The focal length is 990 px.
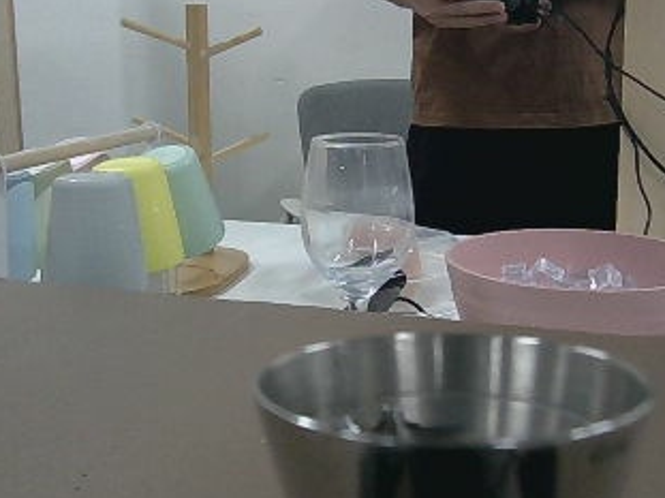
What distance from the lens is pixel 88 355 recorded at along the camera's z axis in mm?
519

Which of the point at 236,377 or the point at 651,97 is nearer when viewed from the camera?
the point at 236,377

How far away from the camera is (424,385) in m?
0.20

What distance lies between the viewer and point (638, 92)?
107.8cm

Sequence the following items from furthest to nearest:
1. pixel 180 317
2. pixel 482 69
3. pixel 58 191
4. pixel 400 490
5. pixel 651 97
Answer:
pixel 482 69
pixel 651 97
pixel 58 191
pixel 180 317
pixel 400 490

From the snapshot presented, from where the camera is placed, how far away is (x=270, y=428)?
0.17 metres

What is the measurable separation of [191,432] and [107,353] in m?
0.12

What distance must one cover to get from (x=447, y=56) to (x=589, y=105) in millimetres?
220

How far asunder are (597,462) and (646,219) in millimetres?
993

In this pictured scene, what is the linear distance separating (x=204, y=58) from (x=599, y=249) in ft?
1.63

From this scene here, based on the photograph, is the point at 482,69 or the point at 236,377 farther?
the point at 482,69

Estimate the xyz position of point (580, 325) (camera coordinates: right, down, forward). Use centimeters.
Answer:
(16.5, 5.1, 65.9)

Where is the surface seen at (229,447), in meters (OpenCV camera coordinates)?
(-0.041, 0.080, 0.406)

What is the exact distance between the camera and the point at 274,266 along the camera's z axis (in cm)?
113.0

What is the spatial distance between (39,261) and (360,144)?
301 mm

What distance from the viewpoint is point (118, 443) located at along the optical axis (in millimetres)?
412

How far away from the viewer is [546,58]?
1.41m

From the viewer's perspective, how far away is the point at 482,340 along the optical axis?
0.645 feet

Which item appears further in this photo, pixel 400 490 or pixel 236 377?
pixel 236 377

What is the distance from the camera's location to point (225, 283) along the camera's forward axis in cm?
104.1

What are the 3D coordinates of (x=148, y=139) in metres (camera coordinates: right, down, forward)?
(-0.167, -0.100, 0.908)

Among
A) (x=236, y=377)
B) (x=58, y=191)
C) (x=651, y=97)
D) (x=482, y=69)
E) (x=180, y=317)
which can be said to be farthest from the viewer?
(x=482, y=69)

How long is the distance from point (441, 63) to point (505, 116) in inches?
5.05
